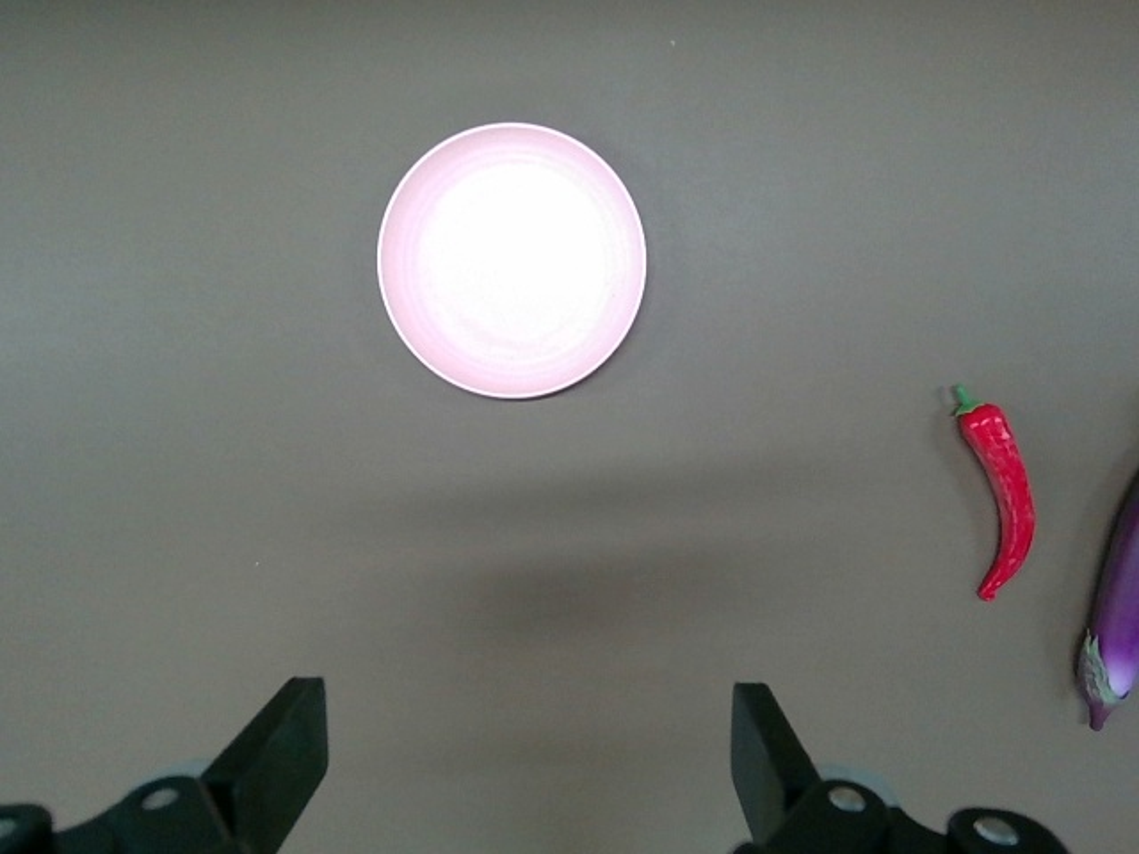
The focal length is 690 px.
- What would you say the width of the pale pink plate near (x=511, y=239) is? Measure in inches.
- 7.7 inches
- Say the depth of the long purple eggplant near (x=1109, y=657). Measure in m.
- 0.538 meters
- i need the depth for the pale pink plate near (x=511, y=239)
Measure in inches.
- 20.3 inches
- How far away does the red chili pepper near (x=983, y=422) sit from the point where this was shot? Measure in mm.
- 517 millimeters
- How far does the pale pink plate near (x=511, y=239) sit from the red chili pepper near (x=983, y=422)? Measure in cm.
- 38.1 centimeters
